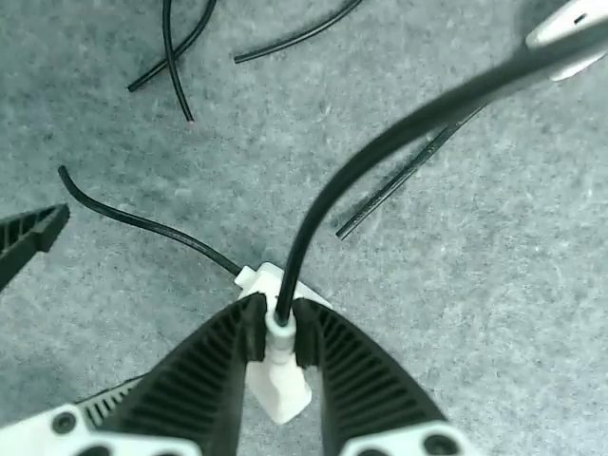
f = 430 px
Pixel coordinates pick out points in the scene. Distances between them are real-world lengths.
distance between pixel (388, 117) and pixel (310, 282)	100 millimeters
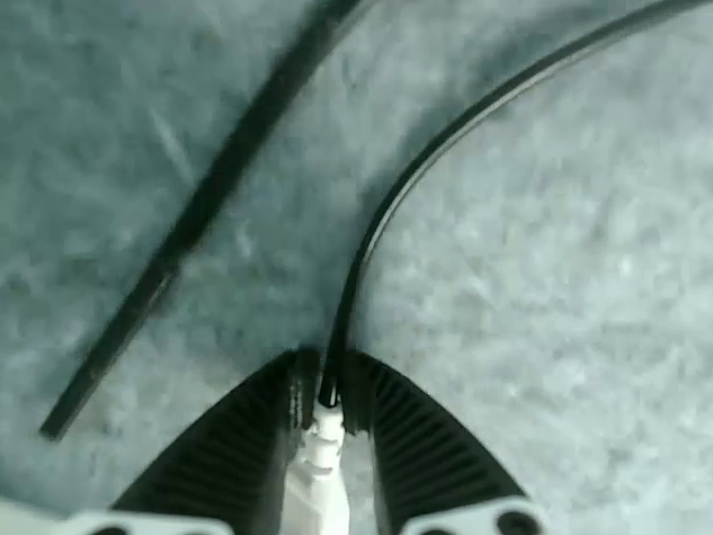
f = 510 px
distance between the small white plug near (319, 454) and pixel (115, 108)	84 millimeters
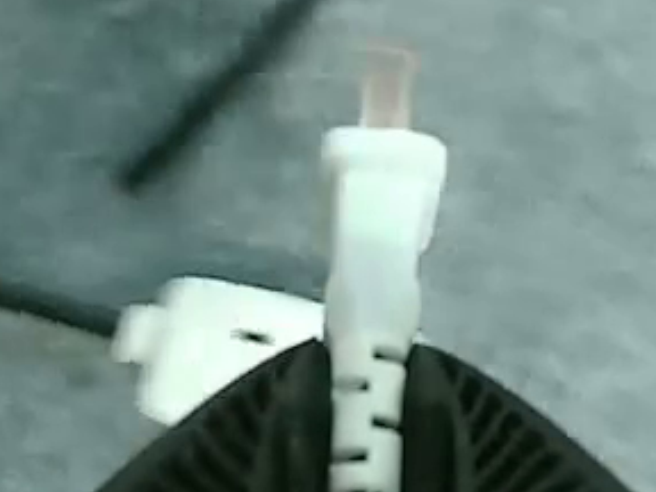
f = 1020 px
distance between the white plug near (381, 194) and pixel (103, 10)	106 millimeters
